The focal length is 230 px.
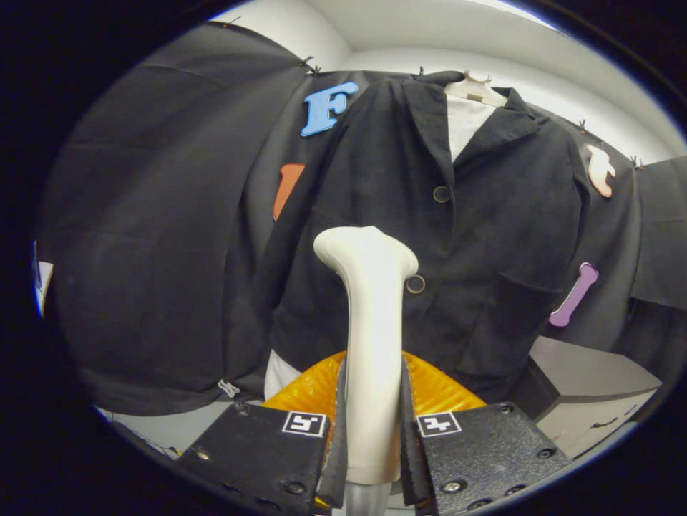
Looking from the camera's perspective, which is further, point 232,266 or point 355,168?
point 232,266

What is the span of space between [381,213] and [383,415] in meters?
0.201

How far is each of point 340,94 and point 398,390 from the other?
99.5cm

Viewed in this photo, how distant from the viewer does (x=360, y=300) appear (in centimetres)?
12.5

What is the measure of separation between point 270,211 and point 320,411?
801mm

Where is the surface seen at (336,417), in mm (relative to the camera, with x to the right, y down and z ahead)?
(-6, 72, 70)

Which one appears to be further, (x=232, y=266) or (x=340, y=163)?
(x=232, y=266)

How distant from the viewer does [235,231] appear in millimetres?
775

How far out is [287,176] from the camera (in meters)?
0.761

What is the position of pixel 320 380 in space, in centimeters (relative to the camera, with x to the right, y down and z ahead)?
(-1.4, 7.0, 10.1)

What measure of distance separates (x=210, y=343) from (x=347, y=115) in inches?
37.45

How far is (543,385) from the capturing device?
11.8 cm

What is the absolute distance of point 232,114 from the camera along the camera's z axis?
1.822ft

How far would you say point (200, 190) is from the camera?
0.602 metres

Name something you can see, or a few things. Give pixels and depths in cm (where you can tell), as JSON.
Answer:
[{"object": "white shirt", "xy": [465, 122]}, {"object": "pale hanger", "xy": [475, 89]}, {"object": "black button-front jacket", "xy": [486, 237]}, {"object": "white garment steamer", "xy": [371, 316], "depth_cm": 11.7}]

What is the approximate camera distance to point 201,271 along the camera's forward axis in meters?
0.685

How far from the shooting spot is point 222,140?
0.586 meters

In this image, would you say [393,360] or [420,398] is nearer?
[420,398]
